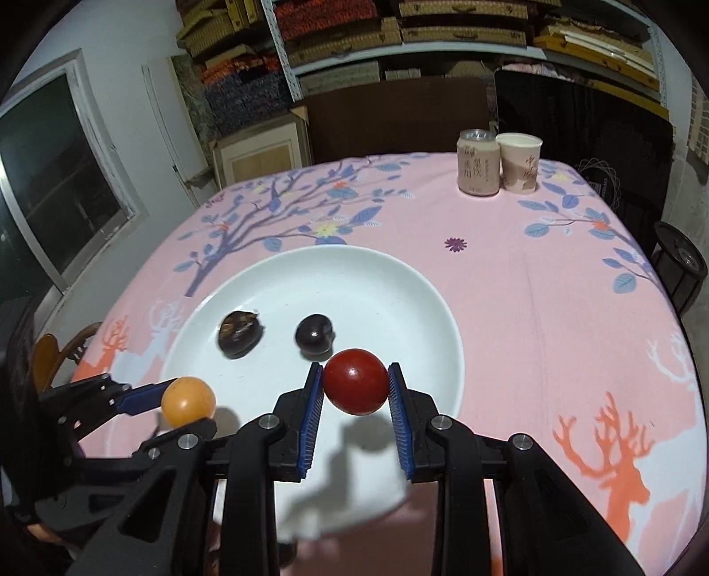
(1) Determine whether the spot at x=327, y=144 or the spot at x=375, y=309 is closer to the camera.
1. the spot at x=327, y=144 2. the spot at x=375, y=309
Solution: 2.
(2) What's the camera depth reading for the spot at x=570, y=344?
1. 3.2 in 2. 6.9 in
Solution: 2.
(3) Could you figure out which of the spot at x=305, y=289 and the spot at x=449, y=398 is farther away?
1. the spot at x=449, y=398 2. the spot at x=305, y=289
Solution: 2.
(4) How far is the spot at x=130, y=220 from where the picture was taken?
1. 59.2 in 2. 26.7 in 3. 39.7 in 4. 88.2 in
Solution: 3.
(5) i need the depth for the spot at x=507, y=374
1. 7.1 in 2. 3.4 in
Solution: 1.
